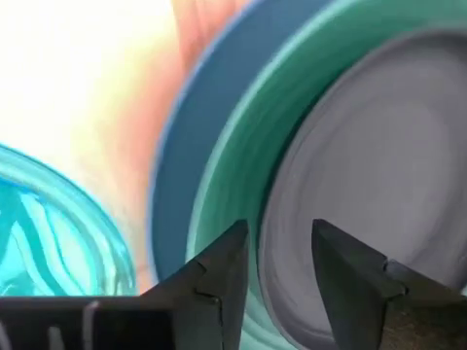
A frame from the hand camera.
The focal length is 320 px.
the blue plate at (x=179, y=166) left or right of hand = left
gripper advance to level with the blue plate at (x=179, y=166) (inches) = 1.1
